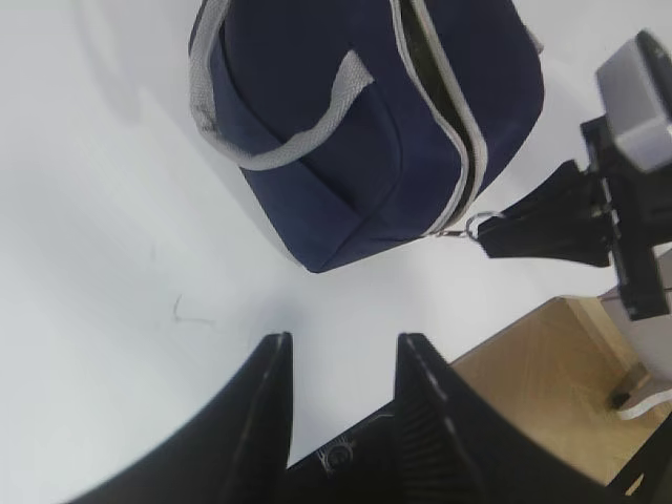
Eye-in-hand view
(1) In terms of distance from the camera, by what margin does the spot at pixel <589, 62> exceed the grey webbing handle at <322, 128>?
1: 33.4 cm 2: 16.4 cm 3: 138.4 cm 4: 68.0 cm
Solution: 1: 33.4 cm
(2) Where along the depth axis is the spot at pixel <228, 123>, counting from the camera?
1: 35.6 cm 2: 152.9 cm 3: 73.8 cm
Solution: 1: 35.6 cm
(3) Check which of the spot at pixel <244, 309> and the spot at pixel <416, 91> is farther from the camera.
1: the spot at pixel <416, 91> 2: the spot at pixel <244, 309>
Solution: 2: the spot at pixel <244, 309>
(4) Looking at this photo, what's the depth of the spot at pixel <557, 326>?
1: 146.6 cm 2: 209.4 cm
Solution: 1: 146.6 cm
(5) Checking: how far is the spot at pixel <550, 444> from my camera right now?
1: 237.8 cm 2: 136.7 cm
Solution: 2: 136.7 cm
